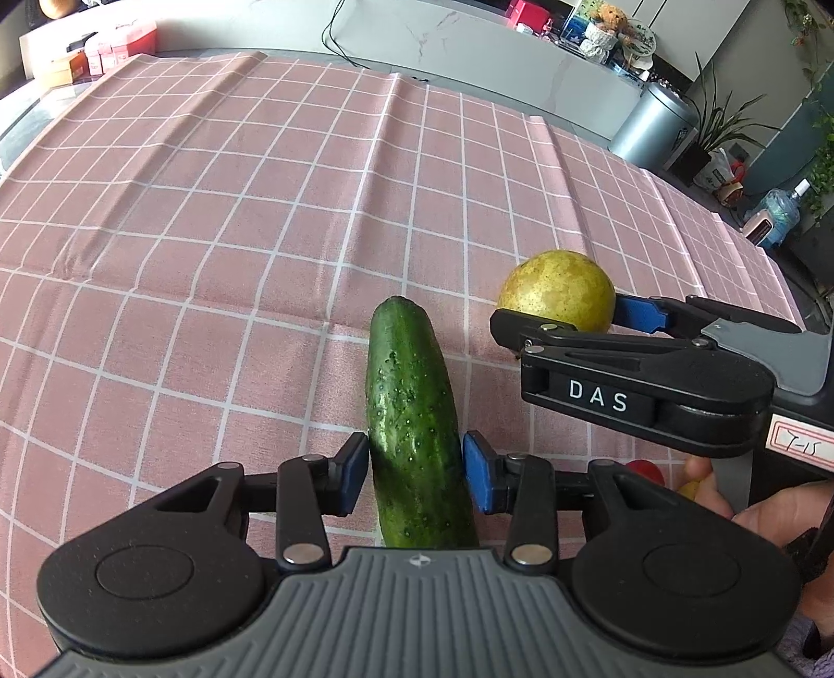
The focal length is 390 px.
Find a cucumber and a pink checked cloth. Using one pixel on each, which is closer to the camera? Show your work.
Cucumber: at (415, 418), depth ≈ 13.5 cm
Pink checked cloth: at (235, 209), depth ≈ 21.6 cm
Comparison: 13.5 < 21.6
Closer: cucumber
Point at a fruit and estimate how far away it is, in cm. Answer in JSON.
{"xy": [557, 290], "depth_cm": 18.1}
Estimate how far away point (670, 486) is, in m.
0.208
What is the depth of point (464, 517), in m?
0.123
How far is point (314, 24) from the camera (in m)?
1.039
